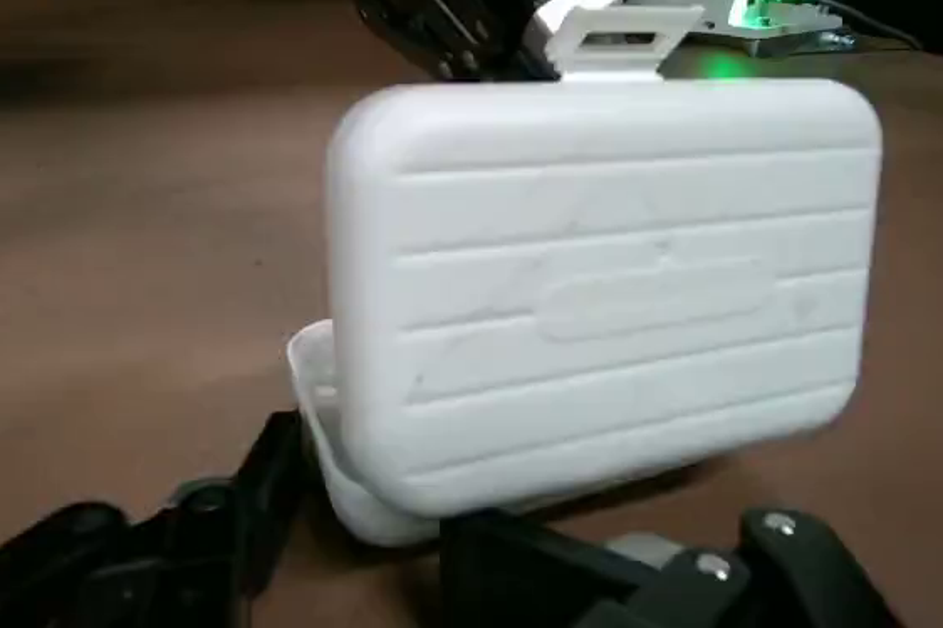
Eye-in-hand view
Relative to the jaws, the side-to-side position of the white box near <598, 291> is 38 mm to the right.
